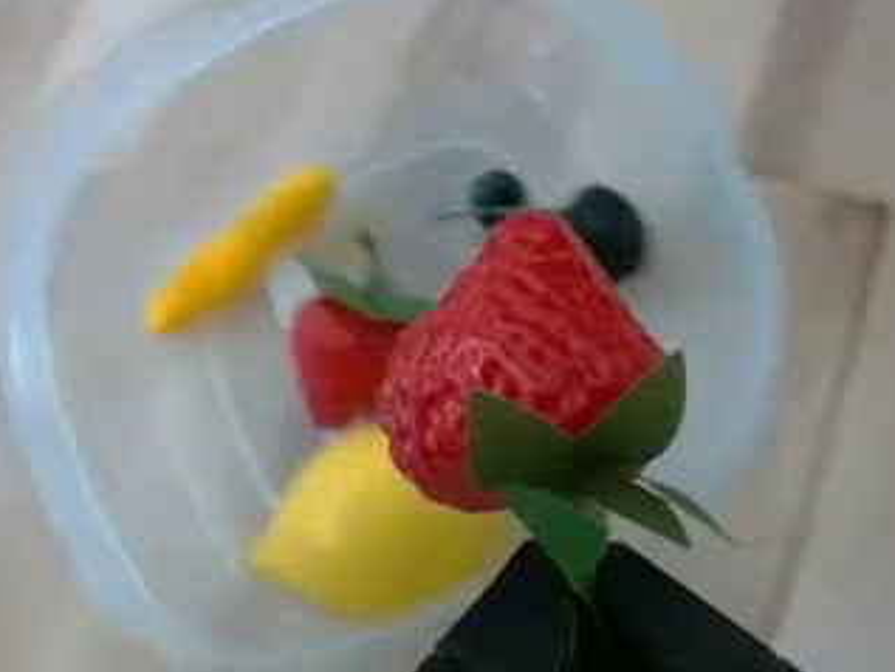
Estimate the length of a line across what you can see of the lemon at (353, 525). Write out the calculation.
Physical span ~ 4.3 cm
Opposite edges: (291, 482), (448, 593)
Span in pixels = sqrt((448 - 291)**2 + (593 - 482)**2) = 192 px
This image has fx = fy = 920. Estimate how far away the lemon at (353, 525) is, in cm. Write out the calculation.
Distance from the camera = focal length * physical span / span in pixels = 920 * 4.3 / 192 = 20.6 cm
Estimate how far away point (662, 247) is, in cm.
24.4
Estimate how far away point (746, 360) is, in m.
0.231
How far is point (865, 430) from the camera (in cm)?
22.1
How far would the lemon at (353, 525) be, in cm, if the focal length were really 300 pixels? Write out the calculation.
Distance from the camera = focal length * physical span / span in pixels = 300 * 4.3 / 192 = 6.7 cm
